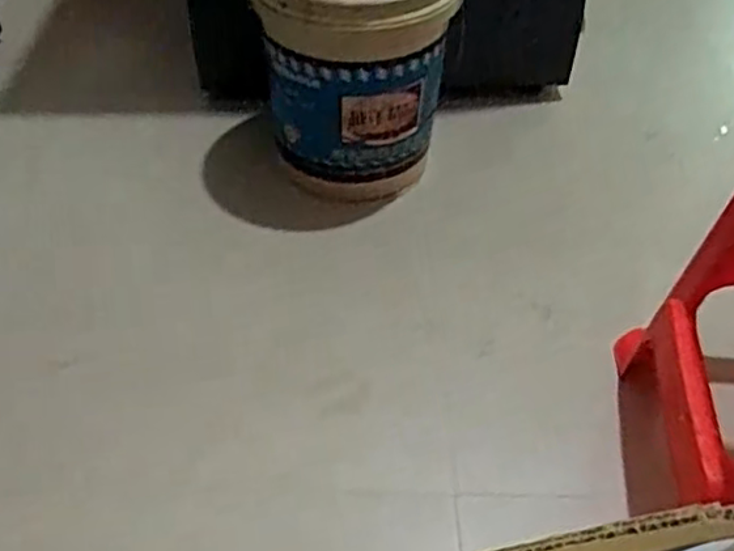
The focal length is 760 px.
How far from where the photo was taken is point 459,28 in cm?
117.9

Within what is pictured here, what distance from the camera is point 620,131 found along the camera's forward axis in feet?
4.064

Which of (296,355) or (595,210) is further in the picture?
(595,210)

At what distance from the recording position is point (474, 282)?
3.347 feet

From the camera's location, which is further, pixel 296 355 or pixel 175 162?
pixel 175 162

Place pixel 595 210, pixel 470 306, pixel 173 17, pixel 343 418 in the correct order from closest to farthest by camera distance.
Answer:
pixel 343 418 < pixel 470 306 < pixel 595 210 < pixel 173 17

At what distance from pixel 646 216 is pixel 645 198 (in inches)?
1.68

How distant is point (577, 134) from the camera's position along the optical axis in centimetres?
122.9

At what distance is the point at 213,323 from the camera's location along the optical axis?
993 mm

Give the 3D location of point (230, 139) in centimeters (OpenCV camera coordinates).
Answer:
(-21.4, -21.4, 118.5)

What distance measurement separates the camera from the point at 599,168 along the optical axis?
117.8 centimetres

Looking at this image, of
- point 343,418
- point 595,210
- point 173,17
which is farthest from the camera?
point 173,17

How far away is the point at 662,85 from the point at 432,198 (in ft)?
1.782

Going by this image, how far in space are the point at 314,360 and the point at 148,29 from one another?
0.730m

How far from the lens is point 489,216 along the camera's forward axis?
3.638 feet

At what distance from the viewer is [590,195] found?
114.0cm

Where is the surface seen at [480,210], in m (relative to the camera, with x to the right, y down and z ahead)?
(0.163, -0.094, 1.113)

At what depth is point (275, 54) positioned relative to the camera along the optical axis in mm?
985

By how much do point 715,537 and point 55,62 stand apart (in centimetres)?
132.3

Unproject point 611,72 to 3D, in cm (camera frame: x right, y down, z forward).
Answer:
(43.0, -35.8, 138.2)

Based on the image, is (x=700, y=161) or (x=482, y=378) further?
(x=700, y=161)

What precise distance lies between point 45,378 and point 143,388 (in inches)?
5.04

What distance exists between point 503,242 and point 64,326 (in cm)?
61.0
